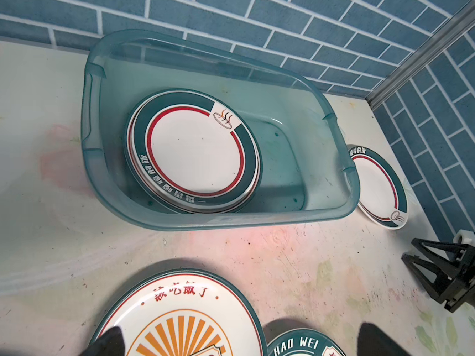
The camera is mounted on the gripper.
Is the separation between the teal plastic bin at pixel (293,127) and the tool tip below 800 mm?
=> yes
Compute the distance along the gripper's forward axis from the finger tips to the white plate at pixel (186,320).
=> around 11.9 cm
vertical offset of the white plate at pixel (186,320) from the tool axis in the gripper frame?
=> down: 15.6 cm
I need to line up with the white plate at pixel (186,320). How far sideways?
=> left: 6.3 cm
